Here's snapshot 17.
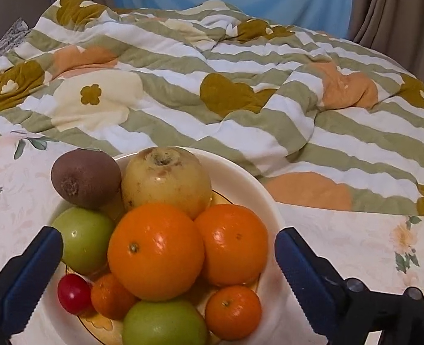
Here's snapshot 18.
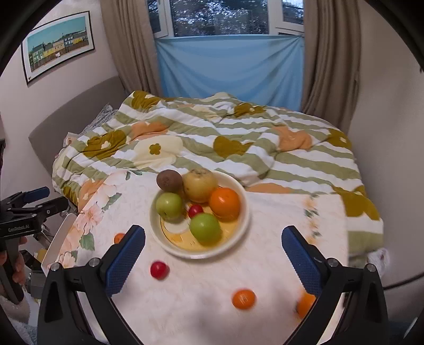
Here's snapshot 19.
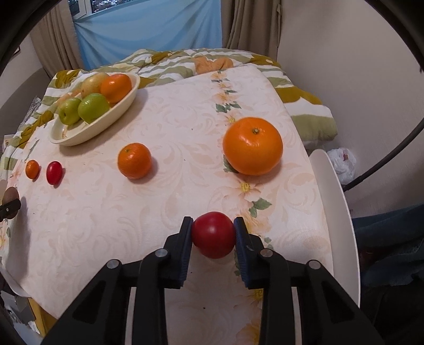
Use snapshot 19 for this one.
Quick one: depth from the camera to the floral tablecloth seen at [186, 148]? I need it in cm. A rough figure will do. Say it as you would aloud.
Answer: Eighteen centimetres.
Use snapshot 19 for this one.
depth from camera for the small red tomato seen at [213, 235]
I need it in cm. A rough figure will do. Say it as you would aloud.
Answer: Ten centimetres.
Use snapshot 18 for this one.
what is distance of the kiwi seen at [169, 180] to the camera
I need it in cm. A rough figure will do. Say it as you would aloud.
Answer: Thirty centimetres.
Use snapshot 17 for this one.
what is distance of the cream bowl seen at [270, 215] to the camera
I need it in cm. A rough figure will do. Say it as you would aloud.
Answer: Nineteen centimetres.
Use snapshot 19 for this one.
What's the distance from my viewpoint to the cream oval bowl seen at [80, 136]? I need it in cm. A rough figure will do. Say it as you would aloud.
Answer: Sixteen centimetres.
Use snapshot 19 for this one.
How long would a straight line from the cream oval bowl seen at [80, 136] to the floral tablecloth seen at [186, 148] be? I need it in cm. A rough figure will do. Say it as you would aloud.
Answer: Sixteen centimetres.
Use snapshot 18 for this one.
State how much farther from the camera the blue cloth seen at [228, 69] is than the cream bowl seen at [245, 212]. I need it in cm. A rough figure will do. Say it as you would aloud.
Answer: Eighty-seven centimetres.
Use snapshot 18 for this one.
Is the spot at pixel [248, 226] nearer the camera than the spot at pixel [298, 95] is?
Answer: Yes.
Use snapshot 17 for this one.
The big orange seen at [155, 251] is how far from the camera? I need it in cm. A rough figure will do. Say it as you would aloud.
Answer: Thirteen centimetres.
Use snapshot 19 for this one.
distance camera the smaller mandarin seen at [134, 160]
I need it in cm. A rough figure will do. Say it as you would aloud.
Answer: Fourteen centimetres.
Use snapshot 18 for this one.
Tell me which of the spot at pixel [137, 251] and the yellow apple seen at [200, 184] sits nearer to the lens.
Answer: The spot at pixel [137, 251].
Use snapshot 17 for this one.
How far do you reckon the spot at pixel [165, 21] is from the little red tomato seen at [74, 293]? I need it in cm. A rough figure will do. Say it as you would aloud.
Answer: Ninety-two centimetres.
